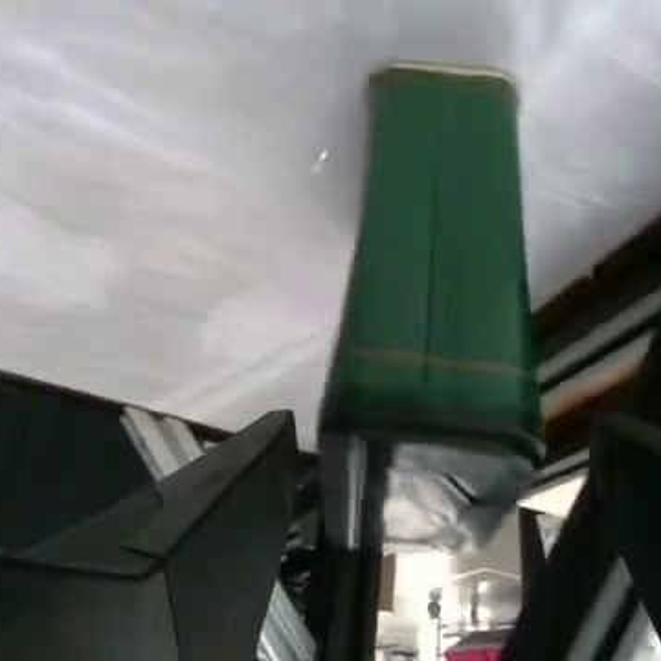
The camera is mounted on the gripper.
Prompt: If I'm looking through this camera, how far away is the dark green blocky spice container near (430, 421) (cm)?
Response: 8.4 centimetres.

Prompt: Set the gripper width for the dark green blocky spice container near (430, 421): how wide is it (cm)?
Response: 2.9 centimetres.

